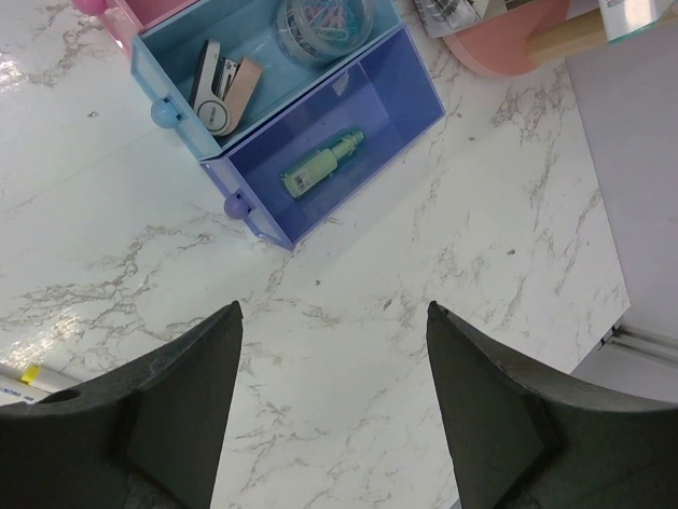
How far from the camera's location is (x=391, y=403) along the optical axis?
437 mm

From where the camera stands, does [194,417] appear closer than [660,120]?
Yes

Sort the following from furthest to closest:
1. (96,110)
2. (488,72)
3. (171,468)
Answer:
(488,72)
(96,110)
(171,468)

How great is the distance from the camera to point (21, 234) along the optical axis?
27.4 centimetres

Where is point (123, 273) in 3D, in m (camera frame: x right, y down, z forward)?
(-0.157, 0.014, 0.305)

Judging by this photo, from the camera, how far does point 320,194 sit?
13.09 inches

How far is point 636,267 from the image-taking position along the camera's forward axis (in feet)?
1.906

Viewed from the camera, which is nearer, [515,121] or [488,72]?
[488,72]

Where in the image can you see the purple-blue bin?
(373, 117)

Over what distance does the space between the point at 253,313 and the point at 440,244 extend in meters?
0.204

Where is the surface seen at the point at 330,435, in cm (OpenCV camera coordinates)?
(-0.8, 17.6, 40.8)

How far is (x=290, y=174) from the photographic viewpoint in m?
0.336

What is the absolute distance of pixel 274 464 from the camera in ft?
1.259

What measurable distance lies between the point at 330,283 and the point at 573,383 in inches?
12.16

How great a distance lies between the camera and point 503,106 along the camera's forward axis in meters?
0.453

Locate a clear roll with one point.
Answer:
(324,18)

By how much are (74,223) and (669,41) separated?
547 mm

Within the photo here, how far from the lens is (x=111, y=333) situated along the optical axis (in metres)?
0.307

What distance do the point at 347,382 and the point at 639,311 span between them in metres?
0.488
